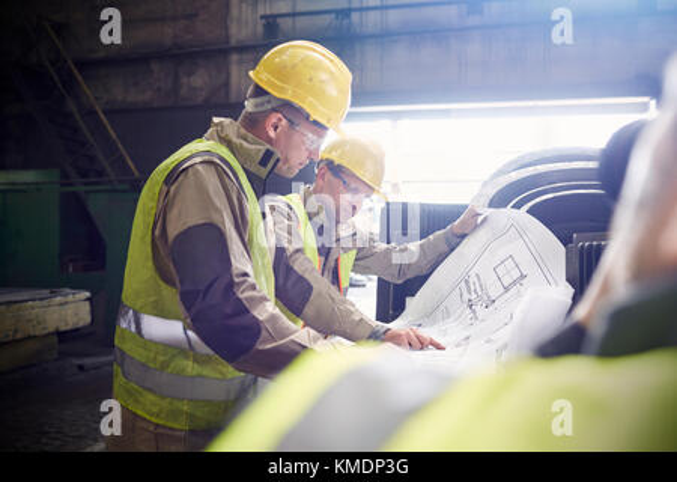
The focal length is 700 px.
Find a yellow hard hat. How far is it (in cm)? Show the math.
Location: (307, 80)
Endpoints: (265, 54), (349, 106)
Apparent size = sqrt((349 - 265)**2 + (106 - 54)**2) = 99 px
Real size ~ 27.6 cm
Distance = focal length * real size / apparent size = 700 * 27.6 / 99 = 195.2 cm
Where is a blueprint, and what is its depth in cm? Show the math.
Location: (492, 294)
Endpoints: (417, 362), (555, 238)
Apparent size = sqrt((555 - 417)**2 + (362 - 238)**2) = 186 px
Real size ~ 55.6 cm
Distance = focal length * real size / apparent size = 700 * 55.6 / 186 = 209.2 cm
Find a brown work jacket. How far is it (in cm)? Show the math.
Location: (229, 268)
Endpoints: (187, 160), (283, 365)
Apparent size = sqrt((283 - 187)**2 + (365 - 160)**2) = 226 px
Real size ~ 52.0 cm
Distance = focal length * real size / apparent size = 700 * 52.0 / 226 = 161.1 cm
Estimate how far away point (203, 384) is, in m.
1.791
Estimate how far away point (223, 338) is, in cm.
159.0
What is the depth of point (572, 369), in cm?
87.9
